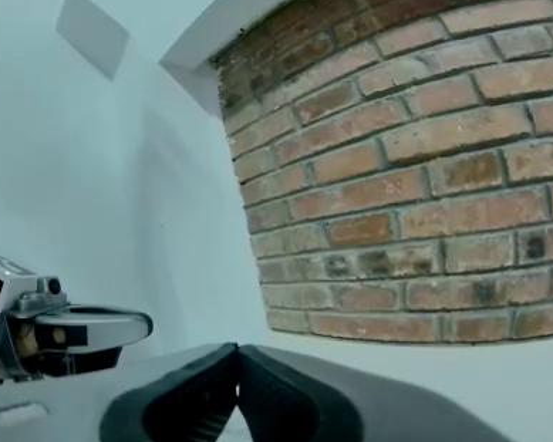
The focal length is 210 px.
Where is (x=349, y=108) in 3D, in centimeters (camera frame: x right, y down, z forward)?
(12.9, -19.3, 35.7)

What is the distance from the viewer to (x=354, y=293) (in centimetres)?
37.6

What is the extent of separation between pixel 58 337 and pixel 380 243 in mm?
430

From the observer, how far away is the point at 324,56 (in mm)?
362

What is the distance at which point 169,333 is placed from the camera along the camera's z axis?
307 mm

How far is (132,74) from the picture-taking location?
1.148ft

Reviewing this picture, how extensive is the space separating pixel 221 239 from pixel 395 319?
362 millimetres

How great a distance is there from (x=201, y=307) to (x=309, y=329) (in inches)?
9.10

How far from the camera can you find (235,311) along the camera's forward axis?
1.392 ft

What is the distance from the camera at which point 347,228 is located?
377 mm

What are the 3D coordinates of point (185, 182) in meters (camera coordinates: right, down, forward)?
(-0.175, -0.078, 0.393)

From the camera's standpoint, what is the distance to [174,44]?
0.36m

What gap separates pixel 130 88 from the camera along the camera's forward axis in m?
0.36

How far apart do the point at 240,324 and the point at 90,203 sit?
15.88 inches

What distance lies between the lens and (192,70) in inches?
17.96

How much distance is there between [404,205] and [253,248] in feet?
1.03

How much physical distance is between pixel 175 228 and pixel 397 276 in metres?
0.39

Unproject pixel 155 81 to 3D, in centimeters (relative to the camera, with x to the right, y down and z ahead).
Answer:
(-24.6, -31.2, 37.9)

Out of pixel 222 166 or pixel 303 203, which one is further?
pixel 222 166

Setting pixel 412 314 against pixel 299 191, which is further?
pixel 299 191

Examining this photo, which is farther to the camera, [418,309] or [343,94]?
[343,94]
